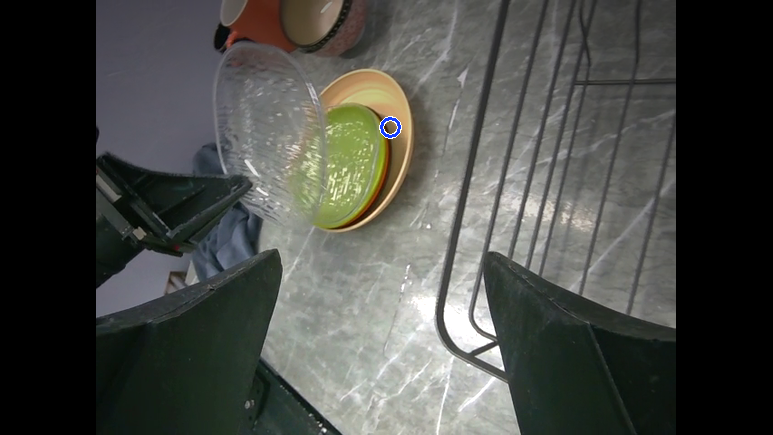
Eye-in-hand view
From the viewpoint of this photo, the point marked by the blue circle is 40.2cm away.
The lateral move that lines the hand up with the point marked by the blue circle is 0.1cm to the right.
